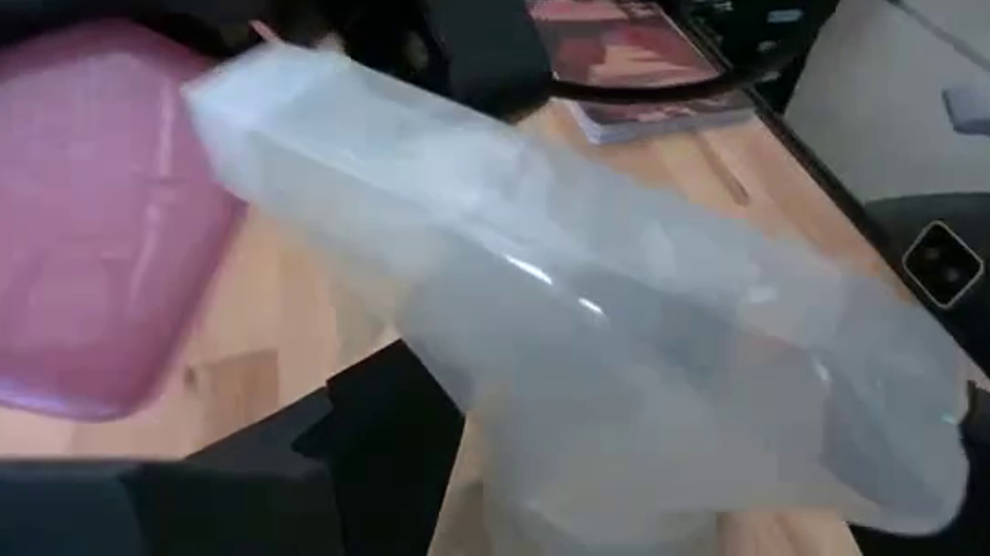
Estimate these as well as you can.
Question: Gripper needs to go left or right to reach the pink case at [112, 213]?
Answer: left

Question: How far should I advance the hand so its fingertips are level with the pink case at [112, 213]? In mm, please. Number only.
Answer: 7

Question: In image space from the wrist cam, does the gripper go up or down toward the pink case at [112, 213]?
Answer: up

